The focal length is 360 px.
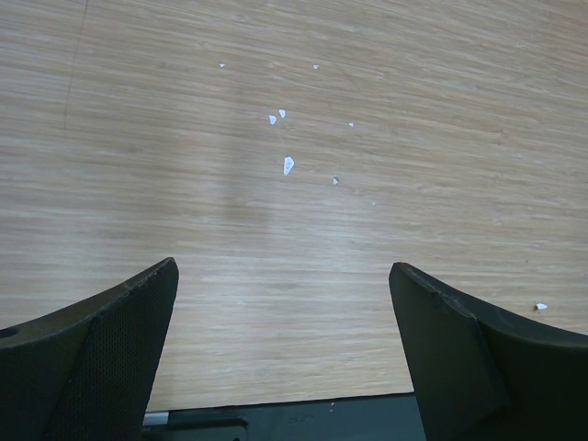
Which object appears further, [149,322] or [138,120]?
[138,120]

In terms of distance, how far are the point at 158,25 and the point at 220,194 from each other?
0.140 m

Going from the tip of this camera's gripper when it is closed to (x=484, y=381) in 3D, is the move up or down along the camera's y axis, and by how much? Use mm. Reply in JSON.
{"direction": "down", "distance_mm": 17}

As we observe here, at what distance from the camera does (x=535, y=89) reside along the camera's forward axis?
38.4 centimetres

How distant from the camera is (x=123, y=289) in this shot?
10.6 cm

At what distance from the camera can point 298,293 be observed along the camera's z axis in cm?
33.4

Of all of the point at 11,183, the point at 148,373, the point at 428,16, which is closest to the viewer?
the point at 148,373

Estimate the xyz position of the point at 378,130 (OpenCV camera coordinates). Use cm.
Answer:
(7.9, -8.6, 33.9)

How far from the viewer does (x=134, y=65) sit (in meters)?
0.277

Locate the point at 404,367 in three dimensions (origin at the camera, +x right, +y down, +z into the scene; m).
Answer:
(0.115, 0.151, 0.375)

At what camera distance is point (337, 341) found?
13.80 inches

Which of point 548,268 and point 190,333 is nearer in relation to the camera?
point 190,333

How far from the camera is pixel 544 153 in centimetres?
39.7

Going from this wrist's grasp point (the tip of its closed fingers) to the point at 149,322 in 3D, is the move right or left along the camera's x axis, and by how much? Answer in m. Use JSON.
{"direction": "left", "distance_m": 0.044}

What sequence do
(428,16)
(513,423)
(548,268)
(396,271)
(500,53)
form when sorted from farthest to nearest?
1. (548,268)
2. (500,53)
3. (428,16)
4. (396,271)
5. (513,423)

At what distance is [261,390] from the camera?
1.097 feet

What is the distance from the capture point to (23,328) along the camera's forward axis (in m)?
0.079

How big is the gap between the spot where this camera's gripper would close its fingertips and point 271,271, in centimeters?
17.8

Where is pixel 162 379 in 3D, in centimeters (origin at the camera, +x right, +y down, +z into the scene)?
(-11.4, 13.5, 30.8)

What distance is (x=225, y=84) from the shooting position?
0.976ft

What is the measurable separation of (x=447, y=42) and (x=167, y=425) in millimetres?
442

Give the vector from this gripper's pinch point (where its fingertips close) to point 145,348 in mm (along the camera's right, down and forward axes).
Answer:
(-44, 21, -36)

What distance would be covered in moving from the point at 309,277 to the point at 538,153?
0.959 ft

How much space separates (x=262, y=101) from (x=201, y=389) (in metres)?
0.257

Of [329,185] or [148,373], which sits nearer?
[148,373]

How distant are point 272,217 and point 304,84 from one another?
120mm

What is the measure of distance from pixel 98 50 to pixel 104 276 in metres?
0.174
